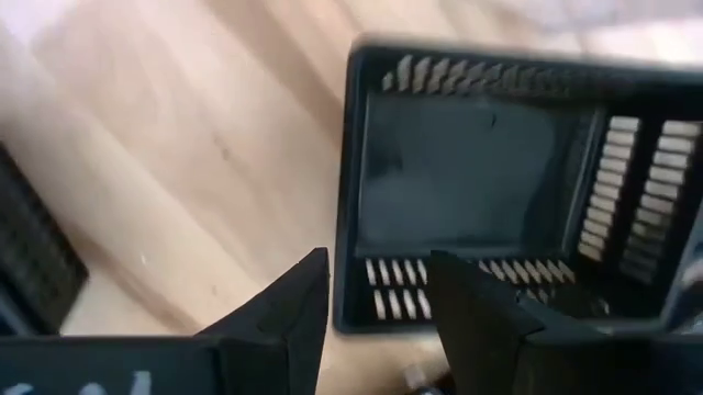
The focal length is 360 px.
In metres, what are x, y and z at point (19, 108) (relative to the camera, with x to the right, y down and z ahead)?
(-0.150, -0.041, 0.160)

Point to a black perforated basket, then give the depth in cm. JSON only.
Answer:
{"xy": [495, 188], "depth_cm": 20.5}

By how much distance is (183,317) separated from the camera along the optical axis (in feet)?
0.643

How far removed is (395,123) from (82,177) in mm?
157

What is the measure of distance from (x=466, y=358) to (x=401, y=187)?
12.4 cm

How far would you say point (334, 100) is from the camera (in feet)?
0.584

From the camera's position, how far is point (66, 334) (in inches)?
7.44

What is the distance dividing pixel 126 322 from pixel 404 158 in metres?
0.175

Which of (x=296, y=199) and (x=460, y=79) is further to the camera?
(x=296, y=199)

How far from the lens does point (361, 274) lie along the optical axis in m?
0.192

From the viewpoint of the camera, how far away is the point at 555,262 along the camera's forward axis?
8.54 inches

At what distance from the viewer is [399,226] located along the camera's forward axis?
7.95 inches

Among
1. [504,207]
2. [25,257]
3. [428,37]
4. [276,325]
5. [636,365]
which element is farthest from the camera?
[504,207]

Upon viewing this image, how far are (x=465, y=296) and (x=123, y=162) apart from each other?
0.169 metres

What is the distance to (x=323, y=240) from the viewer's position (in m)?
0.196

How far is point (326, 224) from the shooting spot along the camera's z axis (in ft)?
0.635

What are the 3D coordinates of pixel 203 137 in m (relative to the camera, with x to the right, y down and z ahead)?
(-0.071, -0.030, 0.174)

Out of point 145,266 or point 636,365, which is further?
point 145,266
